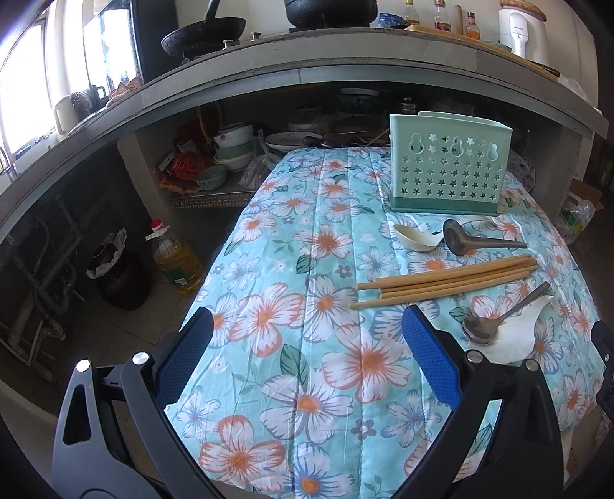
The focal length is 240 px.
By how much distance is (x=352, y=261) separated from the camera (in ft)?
0.859

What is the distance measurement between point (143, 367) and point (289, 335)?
0.147 m

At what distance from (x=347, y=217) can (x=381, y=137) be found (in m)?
0.433

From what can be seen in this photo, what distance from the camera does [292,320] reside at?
0.669 ft

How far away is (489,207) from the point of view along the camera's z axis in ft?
0.927

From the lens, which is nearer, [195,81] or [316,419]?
[316,419]

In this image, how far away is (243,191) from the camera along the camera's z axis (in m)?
0.692

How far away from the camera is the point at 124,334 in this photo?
0.728m

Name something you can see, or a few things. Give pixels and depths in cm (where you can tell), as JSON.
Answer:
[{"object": "floral-clothed table", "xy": [307, 250], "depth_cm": 27.6}, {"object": "cream spoon", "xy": [416, 238]}, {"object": "oil bottle", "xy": [178, 261], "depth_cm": 76.0}, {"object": "pan", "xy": [203, 34]}, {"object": "mint-green perforated utensil holder", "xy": [447, 171], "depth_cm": 27.2}, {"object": "small metal spoon", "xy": [495, 322], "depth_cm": 17.0}]

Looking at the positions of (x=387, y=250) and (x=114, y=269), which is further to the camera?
(x=114, y=269)

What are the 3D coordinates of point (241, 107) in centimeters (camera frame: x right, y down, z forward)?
(-31.6, -64.2, 94.4)

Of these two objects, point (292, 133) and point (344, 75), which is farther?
point (292, 133)

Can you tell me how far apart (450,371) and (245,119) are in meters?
1.175

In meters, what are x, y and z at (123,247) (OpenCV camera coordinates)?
(-0.749, 0.015, 0.740)

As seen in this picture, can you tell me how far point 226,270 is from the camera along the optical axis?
27.2cm

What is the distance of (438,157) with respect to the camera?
265 mm

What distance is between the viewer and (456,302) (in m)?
0.198

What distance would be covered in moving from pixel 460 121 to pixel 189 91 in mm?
543
